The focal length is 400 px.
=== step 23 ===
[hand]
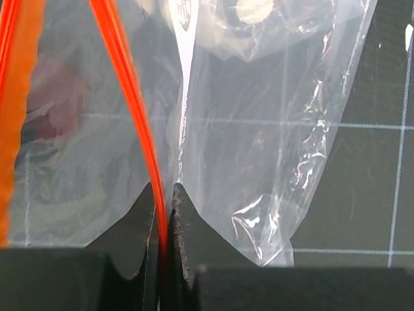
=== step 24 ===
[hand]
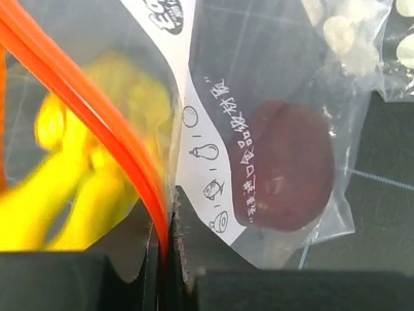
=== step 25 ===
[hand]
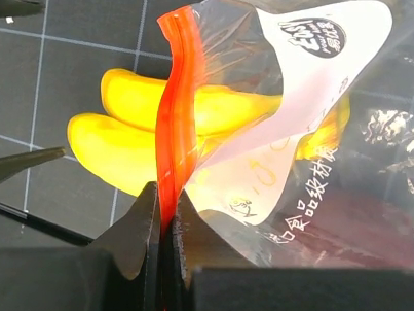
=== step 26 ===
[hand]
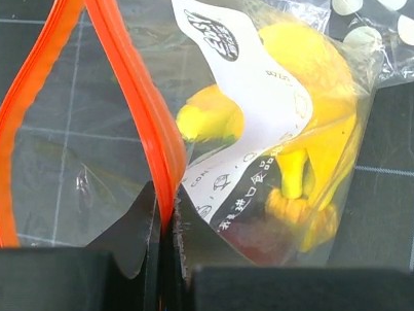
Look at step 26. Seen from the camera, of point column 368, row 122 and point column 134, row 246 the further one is point column 368, row 122.
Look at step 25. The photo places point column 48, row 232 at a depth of 15.7 inches.
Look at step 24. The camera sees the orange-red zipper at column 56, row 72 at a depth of 3.3 inches.
